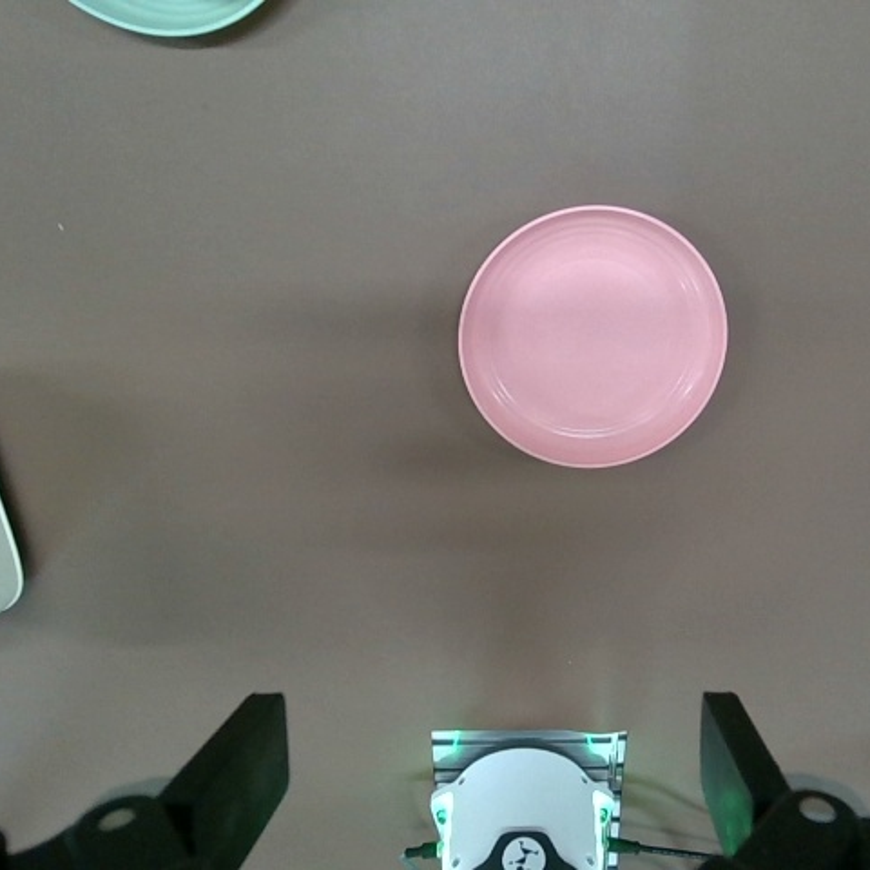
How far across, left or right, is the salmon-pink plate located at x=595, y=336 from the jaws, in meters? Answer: About 0.052 m to the right.
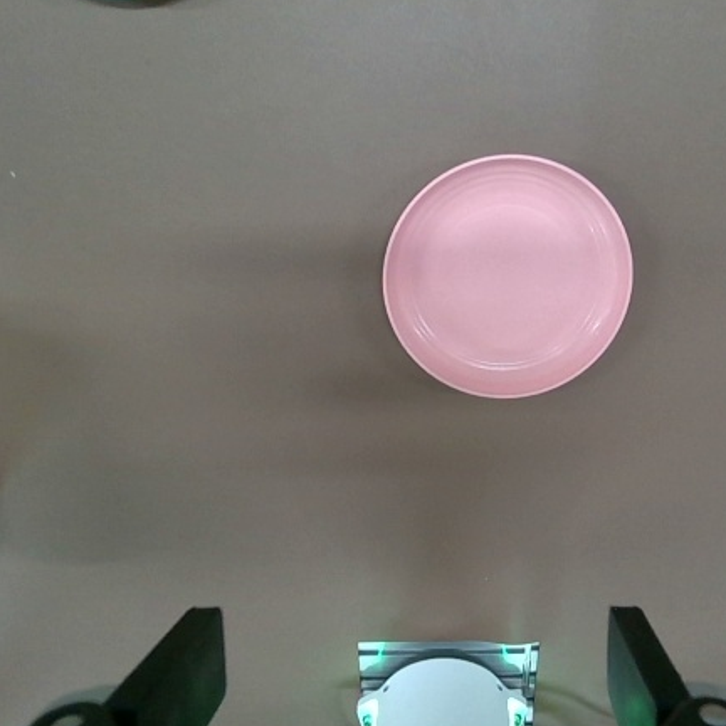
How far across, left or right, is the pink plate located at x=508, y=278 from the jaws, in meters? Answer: About 0.050 m to the right.
